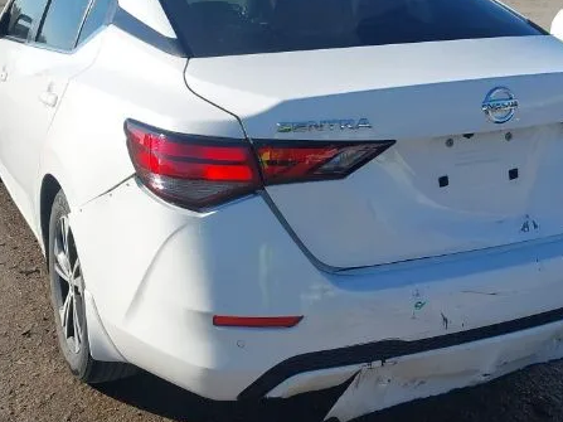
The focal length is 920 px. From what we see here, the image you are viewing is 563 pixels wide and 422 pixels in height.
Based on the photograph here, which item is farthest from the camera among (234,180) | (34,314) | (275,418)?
(34,314)

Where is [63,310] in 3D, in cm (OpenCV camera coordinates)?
(-86, 39, 365)

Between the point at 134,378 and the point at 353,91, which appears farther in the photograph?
the point at 134,378

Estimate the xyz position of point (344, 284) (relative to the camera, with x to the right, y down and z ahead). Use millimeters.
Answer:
(175, 203, 2612)

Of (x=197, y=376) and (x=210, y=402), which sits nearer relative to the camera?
(x=197, y=376)

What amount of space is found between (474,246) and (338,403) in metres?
0.62

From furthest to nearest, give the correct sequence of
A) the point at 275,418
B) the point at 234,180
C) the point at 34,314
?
the point at 34,314, the point at 275,418, the point at 234,180

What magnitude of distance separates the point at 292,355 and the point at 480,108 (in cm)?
89

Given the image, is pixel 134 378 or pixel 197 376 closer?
pixel 197 376

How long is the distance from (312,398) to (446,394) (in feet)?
1.70

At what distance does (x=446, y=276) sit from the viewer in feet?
8.84

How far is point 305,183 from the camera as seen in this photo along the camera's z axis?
256cm

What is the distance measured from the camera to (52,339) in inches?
157

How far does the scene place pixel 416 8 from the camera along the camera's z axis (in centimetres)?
353

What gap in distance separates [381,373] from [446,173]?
61cm

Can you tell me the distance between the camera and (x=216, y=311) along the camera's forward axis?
2.58 m

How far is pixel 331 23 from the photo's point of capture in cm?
334

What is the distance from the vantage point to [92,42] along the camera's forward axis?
141 inches

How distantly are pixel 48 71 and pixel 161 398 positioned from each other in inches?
57.4

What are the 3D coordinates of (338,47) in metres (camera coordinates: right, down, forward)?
(0.19, -0.56, 3.13)

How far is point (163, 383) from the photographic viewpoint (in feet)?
12.0

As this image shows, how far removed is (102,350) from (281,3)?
1448 mm

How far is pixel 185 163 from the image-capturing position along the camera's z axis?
2575 millimetres
